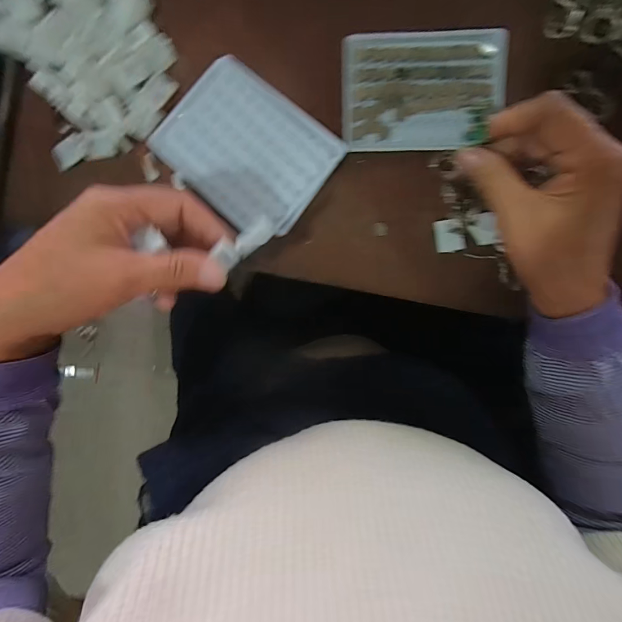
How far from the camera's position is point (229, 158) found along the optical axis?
0.976 ft

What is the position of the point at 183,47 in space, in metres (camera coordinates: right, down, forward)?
(-0.115, -0.239, 0.314)

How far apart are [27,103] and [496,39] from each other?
16.55 inches

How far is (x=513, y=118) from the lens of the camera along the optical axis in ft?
0.680

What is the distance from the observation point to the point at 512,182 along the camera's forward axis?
21.3cm

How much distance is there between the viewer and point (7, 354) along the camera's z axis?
0.193m

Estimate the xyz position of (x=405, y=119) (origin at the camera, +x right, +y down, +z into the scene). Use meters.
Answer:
(0.082, -0.165, 0.300)

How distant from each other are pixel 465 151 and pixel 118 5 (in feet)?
1.015

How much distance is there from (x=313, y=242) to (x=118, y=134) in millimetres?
196

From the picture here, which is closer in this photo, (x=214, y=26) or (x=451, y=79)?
(x=451, y=79)

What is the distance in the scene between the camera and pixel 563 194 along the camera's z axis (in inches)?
7.81

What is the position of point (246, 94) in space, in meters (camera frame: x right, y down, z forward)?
(-0.055, -0.183, 0.294)

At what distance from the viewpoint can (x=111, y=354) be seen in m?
1.114

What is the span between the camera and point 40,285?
185mm

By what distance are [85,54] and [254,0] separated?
0.161 metres

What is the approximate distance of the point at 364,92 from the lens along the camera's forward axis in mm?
297

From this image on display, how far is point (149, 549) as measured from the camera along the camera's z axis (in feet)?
0.539

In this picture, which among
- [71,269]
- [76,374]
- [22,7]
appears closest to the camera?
[71,269]

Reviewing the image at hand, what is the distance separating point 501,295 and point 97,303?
29.3cm

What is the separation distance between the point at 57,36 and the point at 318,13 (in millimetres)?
234

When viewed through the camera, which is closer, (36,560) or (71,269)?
(71,269)

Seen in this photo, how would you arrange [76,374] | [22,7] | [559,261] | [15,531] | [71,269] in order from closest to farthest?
[71,269] < [559,261] < [15,531] < [22,7] < [76,374]

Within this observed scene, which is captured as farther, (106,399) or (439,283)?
(106,399)
